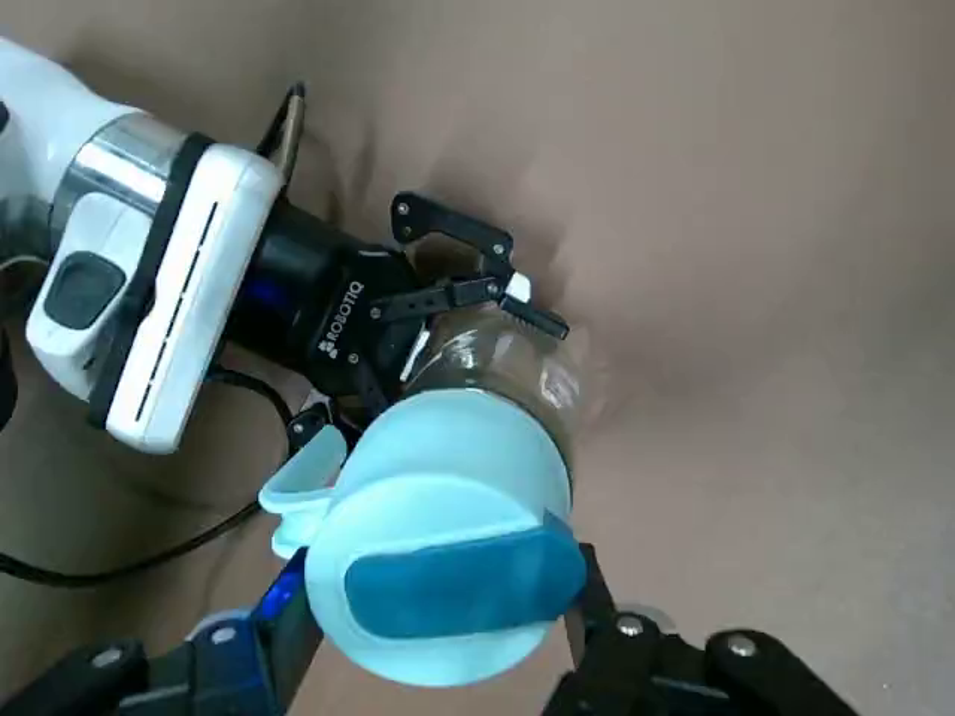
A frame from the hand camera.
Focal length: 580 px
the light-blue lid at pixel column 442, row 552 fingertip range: 4 cm
